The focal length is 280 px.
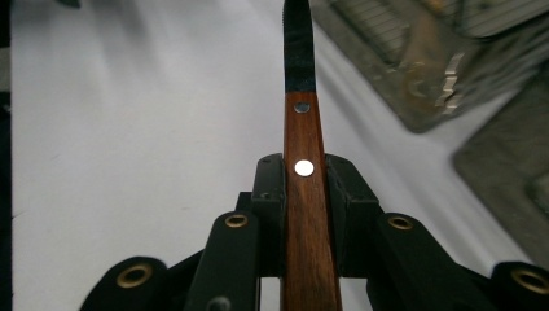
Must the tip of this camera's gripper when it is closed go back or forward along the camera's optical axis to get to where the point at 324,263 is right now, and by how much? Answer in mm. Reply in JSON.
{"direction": "back", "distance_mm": 40}

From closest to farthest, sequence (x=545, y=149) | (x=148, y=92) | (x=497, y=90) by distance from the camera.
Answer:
(x=545, y=149) → (x=497, y=90) → (x=148, y=92)

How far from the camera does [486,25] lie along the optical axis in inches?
8.82

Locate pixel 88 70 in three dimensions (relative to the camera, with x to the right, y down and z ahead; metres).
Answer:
(-0.163, -0.075, 0.246)

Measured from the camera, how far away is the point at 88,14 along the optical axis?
0.285 meters

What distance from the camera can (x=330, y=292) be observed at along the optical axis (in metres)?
0.068

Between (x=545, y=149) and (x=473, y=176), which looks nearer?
(x=545, y=149)

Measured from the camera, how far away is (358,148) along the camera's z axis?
0.184 m

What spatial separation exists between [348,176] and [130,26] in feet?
0.910

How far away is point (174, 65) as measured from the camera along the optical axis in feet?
0.778

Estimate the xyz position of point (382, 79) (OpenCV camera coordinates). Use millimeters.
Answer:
(72, -50, 186)

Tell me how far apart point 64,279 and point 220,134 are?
127 mm

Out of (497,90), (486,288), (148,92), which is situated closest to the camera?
(486,288)

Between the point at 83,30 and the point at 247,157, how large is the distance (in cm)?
22.7

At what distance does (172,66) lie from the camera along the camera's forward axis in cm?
23.7

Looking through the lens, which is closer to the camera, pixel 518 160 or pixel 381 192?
pixel 518 160

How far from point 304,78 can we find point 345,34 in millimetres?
104

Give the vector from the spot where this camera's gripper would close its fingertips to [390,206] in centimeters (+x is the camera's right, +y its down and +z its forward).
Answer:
(5.9, 2.3, 5.2)

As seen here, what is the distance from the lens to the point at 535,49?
0.147 meters

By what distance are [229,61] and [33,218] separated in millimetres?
177

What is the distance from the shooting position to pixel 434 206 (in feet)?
0.530

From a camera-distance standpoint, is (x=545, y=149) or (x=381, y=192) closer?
(x=545, y=149)

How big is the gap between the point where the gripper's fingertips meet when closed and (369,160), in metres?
0.085

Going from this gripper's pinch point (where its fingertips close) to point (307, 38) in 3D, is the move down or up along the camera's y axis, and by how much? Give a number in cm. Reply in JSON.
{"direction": "up", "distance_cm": 6.2}

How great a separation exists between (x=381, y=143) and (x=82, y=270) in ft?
0.651

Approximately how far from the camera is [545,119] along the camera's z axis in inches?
4.31

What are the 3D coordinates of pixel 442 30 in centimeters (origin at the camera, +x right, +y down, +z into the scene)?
(7.6, -5.6, 12.6)
